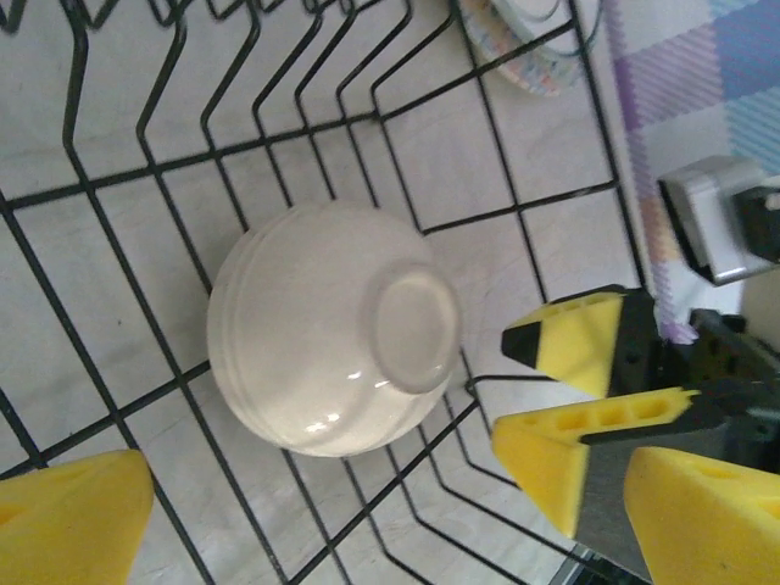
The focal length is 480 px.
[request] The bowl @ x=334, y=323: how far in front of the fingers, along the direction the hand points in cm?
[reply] Roughly 7.0 cm
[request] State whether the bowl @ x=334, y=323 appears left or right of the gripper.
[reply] Left
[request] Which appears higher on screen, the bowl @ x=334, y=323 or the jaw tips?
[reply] The bowl @ x=334, y=323
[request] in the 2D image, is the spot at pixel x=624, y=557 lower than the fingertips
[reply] Yes
